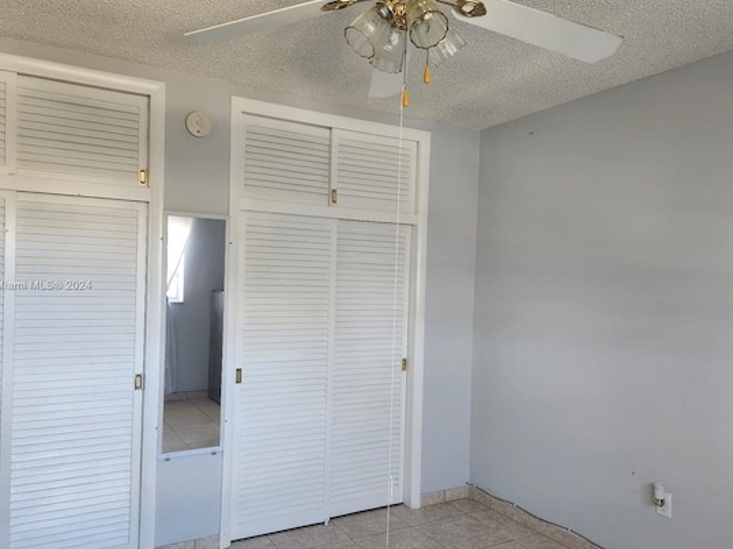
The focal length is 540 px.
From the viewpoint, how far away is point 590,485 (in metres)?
2.92

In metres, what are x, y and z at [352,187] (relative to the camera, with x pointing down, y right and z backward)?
(-0.54, -0.09, -3.35)

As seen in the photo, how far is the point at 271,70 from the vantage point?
274cm

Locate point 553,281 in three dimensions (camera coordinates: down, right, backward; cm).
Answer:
(4, 110, -320)

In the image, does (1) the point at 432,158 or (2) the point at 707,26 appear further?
(1) the point at 432,158

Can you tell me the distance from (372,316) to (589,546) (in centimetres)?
175

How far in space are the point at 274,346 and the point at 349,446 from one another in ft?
2.70

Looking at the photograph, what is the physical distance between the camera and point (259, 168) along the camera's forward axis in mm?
3036

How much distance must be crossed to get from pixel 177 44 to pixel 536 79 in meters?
1.77

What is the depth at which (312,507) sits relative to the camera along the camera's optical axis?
3.19m

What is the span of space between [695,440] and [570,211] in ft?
4.38

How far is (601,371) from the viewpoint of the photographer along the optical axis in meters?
2.91

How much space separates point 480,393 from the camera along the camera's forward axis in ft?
12.0

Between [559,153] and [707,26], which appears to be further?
[559,153]

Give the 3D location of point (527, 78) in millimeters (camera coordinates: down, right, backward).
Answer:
(-1002, 824, -2808)

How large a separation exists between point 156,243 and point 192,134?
1.97 ft

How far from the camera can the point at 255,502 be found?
3.01 m

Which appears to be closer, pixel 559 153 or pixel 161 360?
pixel 161 360

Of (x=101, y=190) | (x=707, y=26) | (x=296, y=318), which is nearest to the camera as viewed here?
(x=707, y=26)

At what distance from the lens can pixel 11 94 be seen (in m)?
2.43

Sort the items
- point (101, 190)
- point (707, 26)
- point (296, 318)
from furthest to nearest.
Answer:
point (296, 318) > point (101, 190) > point (707, 26)

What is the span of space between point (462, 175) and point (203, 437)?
2.35 metres

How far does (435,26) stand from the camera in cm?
142
